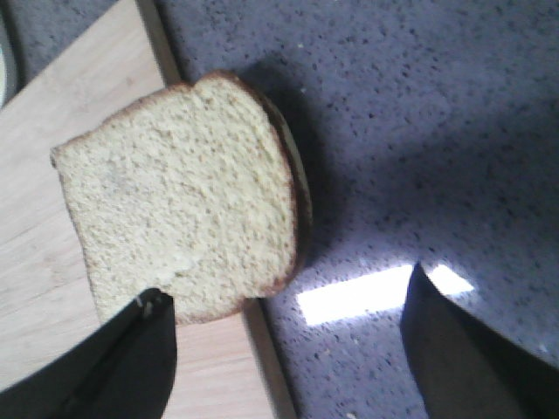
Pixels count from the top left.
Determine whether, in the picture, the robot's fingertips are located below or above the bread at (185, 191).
Below
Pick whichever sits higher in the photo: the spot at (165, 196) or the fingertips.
The spot at (165, 196)
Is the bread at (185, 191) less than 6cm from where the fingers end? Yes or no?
No
